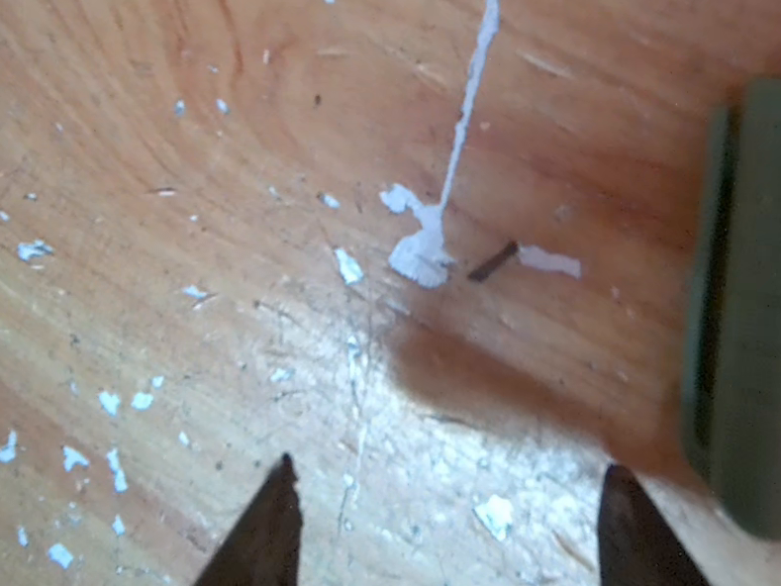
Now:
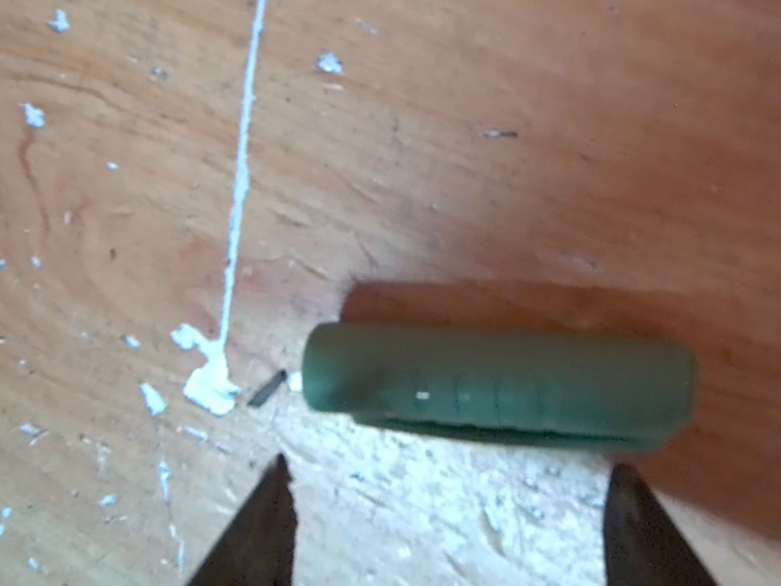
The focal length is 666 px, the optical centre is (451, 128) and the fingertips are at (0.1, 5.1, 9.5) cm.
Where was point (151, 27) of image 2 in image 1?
out of view
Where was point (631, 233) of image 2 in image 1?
out of view
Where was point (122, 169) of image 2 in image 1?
[339, 3]
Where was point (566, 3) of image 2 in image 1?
out of view
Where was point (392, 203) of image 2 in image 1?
[678, 55]
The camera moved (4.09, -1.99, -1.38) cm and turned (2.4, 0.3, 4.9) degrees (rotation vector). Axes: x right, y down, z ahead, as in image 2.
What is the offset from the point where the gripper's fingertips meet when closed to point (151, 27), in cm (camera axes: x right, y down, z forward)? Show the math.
In image 1: out of view, so can't triangulate
Depth ≈ 11.8 cm
Right of the camera = (x - centre x) * depth / focal length = (151 - 451) * 11.8 / 666 = -5.3 cm
Down from the camera = (y - centre y) * depth / focal length = (27 - 128) * 11.8 / 666 = -1.8 cm
From the fingertips = (right, down, depth) - fingertips = (-5.3, -1.8, 11.8) - (0.1, 5.1, 9.5) = (-5.4, -6.9, 2.3) cm
Would closing now pinch that exact spot? no
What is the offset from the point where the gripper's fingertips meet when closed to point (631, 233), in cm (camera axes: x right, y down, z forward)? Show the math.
In image 1: out of view, so can't triangulate
Depth ≈ 9.9 cm
Right of the camera = (x - centre x) * depth / focal length = (631 - 451) * 9.9 / 666 = 2.7 cm
Down from the camera = (y - centre y) * depth / focal length = (233 - 128) * 9.9 / 666 = 1.6 cm
From the fingertips = (right, down, depth) - fingertips = (2.7, 1.6, 9.9) - (0.1, 5.1, 9.5) = (2.6, -3.5, 0.4) cm
Would closing now pinch that exact spot? no
